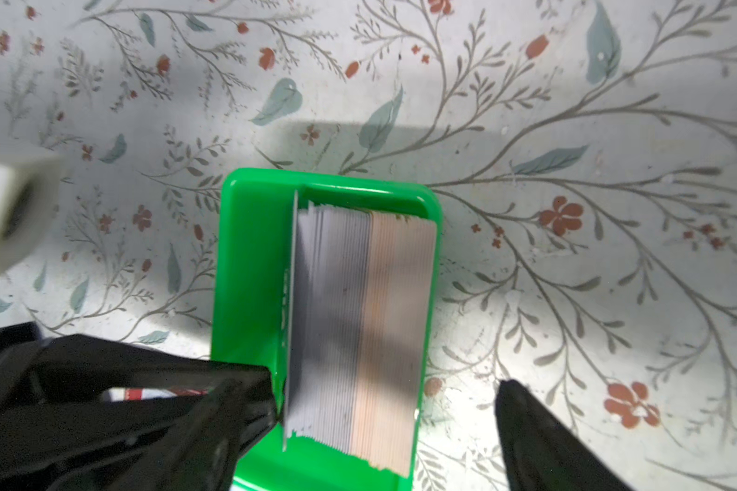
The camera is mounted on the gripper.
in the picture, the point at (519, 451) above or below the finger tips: below
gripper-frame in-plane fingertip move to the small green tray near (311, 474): 0.026 meters to the left, 0.071 meters down
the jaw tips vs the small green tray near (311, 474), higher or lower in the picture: higher
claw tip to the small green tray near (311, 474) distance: 0.077 meters
